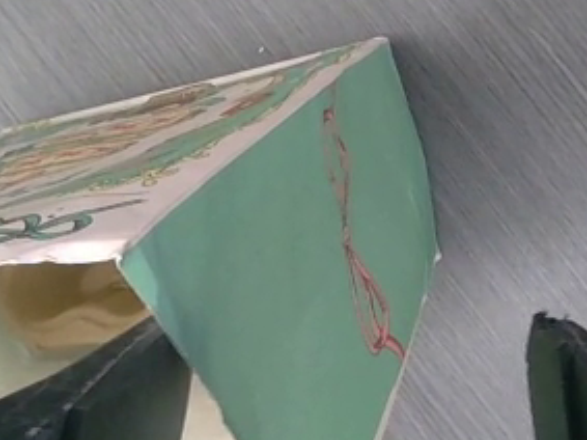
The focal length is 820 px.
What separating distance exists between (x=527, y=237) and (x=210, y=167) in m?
0.25

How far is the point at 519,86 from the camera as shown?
1.213 ft

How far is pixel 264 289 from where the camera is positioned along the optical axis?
0.18 meters

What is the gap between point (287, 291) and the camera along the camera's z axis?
0.19m

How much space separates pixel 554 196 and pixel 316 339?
0.22m

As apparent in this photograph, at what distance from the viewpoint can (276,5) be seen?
0.40 metres

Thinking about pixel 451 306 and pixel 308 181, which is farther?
pixel 451 306

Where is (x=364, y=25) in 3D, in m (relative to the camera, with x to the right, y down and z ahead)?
(0.034, -0.092, 0.385)

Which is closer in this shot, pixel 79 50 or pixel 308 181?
pixel 308 181

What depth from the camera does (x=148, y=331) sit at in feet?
0.44

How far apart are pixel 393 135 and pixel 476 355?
0.440 ft

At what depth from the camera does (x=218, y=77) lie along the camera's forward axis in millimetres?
402

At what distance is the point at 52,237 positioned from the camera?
0.14 metres

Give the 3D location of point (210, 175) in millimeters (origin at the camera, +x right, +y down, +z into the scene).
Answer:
(-17, -9, 169)

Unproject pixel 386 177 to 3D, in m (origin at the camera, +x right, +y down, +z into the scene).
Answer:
(0.037, -0.016, 0.314)

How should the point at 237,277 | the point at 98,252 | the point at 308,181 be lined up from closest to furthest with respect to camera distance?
the point at 98,252 → the point at 237,277 → the point at 308,181

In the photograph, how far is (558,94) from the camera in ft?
1.20

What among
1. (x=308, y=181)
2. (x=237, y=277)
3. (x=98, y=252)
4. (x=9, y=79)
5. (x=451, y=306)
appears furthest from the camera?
(x=9, y=79)

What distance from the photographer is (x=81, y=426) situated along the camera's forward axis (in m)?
0.10

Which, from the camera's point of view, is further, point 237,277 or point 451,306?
point 451,306

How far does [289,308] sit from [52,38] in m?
0.30

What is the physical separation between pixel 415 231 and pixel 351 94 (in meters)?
0.07

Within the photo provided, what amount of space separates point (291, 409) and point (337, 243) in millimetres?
68
